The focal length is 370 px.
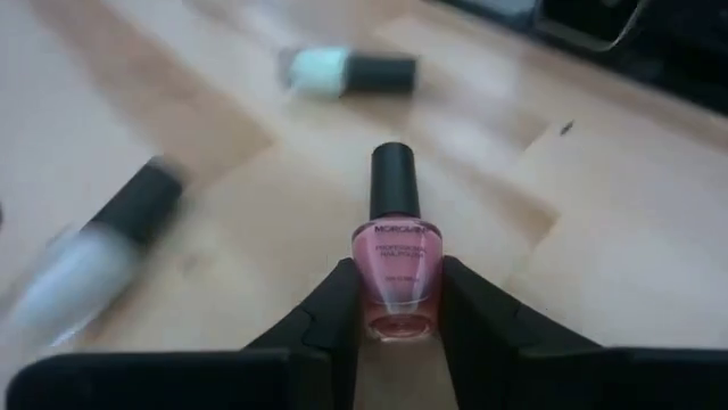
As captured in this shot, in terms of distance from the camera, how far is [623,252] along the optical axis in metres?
0.115

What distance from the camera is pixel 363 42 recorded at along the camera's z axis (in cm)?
19.4

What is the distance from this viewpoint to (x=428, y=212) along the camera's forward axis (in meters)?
0.126

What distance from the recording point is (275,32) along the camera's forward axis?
0.664 ft

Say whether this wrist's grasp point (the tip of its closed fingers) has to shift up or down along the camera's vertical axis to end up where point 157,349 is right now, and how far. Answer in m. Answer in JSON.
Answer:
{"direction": "down", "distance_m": 0.019}

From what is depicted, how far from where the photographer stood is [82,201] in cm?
13.1

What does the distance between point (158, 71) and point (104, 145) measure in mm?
53

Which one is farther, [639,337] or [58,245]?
[58,245]

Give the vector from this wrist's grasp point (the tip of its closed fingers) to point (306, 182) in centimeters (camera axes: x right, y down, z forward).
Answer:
(-3.2, -2.8, 2.5)

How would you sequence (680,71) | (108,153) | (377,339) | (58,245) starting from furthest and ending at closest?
1. (680,71)
2. (108,153)
3. (58,245)
4. (377,339)

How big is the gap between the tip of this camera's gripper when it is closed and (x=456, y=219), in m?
0.029

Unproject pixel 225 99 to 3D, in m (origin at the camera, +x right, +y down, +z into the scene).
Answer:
(-0.064, -0.049, 0.166)

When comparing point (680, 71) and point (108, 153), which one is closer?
point (108, 153)

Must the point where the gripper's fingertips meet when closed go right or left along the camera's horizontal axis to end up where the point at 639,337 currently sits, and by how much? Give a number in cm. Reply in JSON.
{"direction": "right", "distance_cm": 6.4}

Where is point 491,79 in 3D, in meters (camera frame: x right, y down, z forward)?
(0.059, -0.061, 0.173)

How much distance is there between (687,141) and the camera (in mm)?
145

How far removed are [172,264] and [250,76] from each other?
102 millimetres

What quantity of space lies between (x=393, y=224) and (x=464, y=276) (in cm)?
2.3

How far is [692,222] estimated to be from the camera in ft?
0.398

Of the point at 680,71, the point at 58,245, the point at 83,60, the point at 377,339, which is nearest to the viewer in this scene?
the point at 377,339

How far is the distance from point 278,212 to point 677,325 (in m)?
0.123

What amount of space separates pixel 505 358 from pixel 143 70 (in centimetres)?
20.4

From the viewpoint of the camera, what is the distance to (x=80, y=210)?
129 millimetres

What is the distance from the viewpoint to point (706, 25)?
15.9 cm

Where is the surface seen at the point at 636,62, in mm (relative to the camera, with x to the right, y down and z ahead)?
(128, -70, 173)

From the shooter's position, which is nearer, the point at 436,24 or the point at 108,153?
the point at 108,153

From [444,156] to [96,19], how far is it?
8.85 inches
